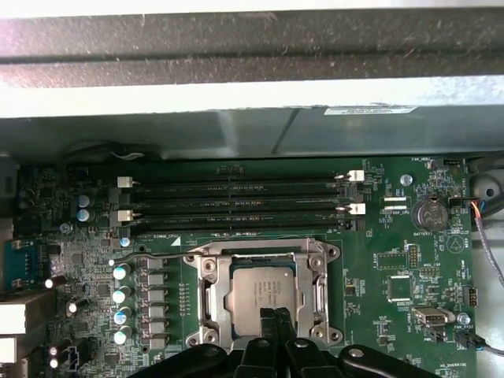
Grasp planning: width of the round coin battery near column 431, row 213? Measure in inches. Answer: Just about 0.9 in.
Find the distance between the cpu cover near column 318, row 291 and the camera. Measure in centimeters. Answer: Close to 20.1 cm.
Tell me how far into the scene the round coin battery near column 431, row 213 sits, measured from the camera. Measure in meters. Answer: Estimated at 0.205 m.
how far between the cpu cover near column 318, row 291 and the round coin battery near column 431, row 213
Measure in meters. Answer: That's roughly 0.091 m.
